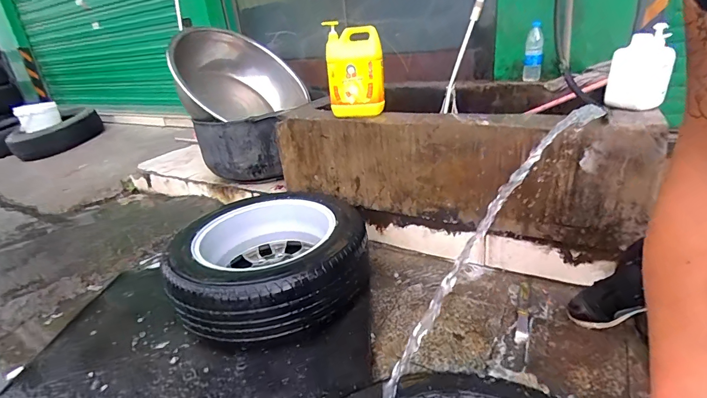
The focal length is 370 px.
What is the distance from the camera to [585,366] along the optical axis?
0.909m

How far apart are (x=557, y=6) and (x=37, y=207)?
2.760m

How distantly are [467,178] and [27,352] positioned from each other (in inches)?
56.52

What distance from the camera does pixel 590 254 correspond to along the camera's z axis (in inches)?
42.98

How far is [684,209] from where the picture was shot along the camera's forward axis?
282mm

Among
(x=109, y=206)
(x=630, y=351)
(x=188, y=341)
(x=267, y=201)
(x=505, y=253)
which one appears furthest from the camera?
(x=109, y=206)

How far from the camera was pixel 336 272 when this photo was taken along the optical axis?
104.2cm

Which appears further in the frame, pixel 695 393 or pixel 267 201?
pixel 267 201

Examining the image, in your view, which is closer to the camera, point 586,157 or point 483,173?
point 586,157

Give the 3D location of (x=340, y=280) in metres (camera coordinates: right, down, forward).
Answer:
(-0.036, 0.231, 1.053)

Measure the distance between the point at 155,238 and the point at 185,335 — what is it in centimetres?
69.9

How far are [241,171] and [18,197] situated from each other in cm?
155.1

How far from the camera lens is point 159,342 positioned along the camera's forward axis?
108.8cm

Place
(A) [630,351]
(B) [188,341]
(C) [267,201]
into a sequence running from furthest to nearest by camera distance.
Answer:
(C) [267,201]
(B) [188,341]
(A) [630,351]

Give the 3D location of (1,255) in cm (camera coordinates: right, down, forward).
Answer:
(-148.4, 23.9, 156.5)

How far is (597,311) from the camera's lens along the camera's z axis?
0.948m

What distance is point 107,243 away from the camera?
161.5cm

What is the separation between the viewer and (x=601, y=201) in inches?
39.58

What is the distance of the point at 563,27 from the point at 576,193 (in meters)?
0.862

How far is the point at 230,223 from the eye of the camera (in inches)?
51.93

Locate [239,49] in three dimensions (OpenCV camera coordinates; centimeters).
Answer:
(-61.8, -81.4, 201.8)

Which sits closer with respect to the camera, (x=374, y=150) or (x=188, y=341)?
(x=188, y=341)

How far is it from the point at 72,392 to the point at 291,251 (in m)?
0.755
